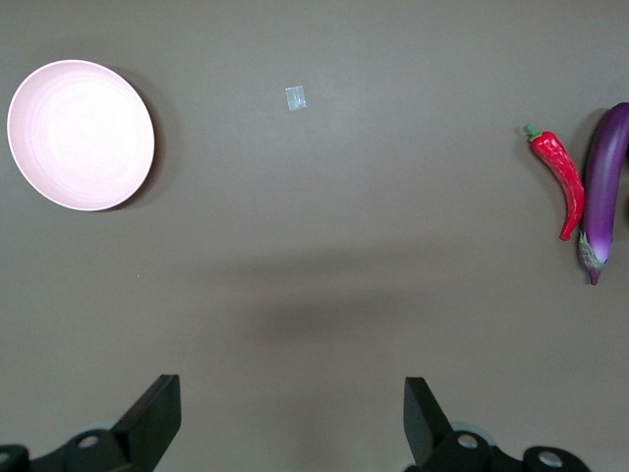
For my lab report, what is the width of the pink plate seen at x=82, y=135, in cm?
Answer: ~19.5 cm
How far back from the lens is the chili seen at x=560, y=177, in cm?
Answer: ~52.3 cm
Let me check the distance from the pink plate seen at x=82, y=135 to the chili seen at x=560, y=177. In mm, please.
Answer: ~669 mm
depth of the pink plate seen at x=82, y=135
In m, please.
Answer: ~0.528 m
